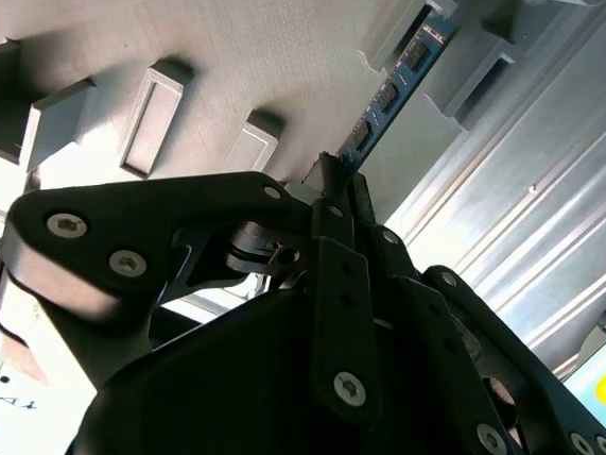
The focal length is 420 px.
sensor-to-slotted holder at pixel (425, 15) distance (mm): 151
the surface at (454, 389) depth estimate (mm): 75
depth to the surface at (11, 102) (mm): 196
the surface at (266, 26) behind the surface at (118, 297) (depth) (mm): 106
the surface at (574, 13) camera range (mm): 171
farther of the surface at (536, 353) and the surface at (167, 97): surface at (536, 353)
